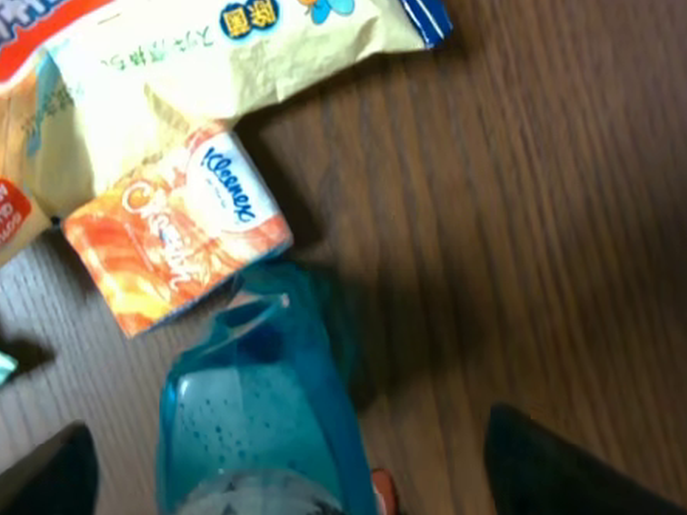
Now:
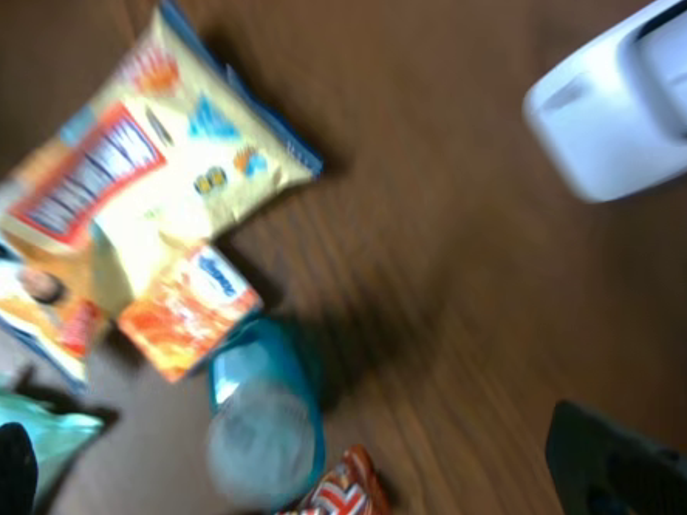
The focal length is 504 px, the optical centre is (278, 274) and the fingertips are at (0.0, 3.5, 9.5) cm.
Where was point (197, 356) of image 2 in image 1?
[173, 304]
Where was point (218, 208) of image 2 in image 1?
[254, 69]
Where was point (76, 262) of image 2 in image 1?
[0, 112]
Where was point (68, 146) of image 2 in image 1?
out of view
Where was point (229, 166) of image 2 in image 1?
[289, 0]
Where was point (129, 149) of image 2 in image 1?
out of view
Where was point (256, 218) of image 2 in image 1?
[309, 102]
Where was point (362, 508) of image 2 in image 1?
out of view
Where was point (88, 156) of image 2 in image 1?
out of view
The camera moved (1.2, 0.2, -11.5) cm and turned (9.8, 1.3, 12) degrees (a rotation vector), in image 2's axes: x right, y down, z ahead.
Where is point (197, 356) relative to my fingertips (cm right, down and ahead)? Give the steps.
Match in image 1: (173, 304)
Lens distortion: small
With the camera's turn undone = (173, 304) rotated by (-9.8, -1.3, -12) degrees = (176, 415)
Parallax in y = 415 − 356 = 59 px
Pixels from centre = 415 − 274 = 141 px
Depth = (focal length × move down − pixels from centre × move ahead) / parallax = (504 × 0.2 − 141 × (-11.5)) / 59 = (100.8 − (-1621.5)) / 59 = 1722.3 / 59 = 29.2 cm
Right of the camera = (x − centre x) × depth / focal length = (197 − 278) × 29.2 / 504 = -4.7 cm
Down from the camera = (y − centre y) × depth / focal length = (356 − 274) × 29.2 / 504 = 4.8 cm
Offset = (right, down, depth) − fingertips = (-4.7, 4.8, 29.2) − (0.0, 3.5, 9.5) = (-4.7, 1.3, 19.7) cm
If I closed now, would that point be between the fingertips? no
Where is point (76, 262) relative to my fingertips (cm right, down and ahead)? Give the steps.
Match in image 1: (0, 112)
Lens distortion: small
With the camera's turn undone = (0, 112) rotated by (-9.8, -1.3, -12) degrees = (-25, 261)
Parallax in x = -25 − 76 = -101 px
Pixels from centre = -25 − 278 = -303 px
Depth = (focal length × move right − pixels from centre × move ahead) / parallax = (504 × 1.2 − (-303) × (-11.5)) / (-101) = (604.8 − 3484.5) / (-101) = -2879.7 / (-101) = 28.5 cm
Right of the camera = (x − centre x) × depth / focal length = (76 − 278) × 28.5 / 504 = -11.4 cm
Down from the camera = (y − centre y) × depth / focal length = (262 − 274) × 28.5 / 504 = -0.7 cm
Offset = (right, down, depth) − fingertips = (-11.4, -0.7, 28.5) − (0.0, 3.5, 9.5) = (-11.4, -4.2, 19.0) cm
If I closed now, would that point be between the fingertips? no
